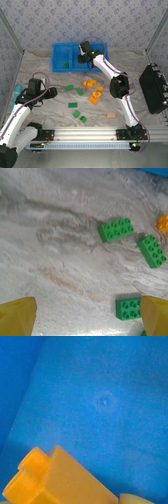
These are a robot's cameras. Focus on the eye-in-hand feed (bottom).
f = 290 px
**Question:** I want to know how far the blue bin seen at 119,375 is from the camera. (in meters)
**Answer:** 0.23 m

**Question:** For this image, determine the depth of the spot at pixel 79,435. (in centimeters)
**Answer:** 22 cm

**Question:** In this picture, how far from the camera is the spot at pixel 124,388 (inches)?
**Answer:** 9 in

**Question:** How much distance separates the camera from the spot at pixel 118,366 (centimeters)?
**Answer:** 23 cm

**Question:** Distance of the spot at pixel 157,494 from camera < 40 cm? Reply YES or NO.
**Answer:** YES

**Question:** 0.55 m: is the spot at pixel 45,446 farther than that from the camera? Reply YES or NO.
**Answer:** NO

